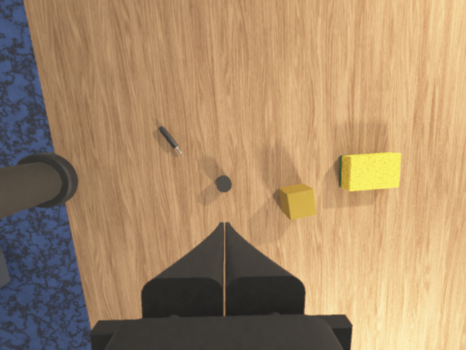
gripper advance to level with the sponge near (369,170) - 7.8 inches
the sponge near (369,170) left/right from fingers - 9.9 inches to the right
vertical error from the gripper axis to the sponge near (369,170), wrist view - 1.0 inches up
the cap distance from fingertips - 7.8 inches
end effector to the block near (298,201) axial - 7.1 inches
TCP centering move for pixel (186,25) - 2.4 inches to the left, 10.2 inches up
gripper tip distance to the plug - 9.3 inches
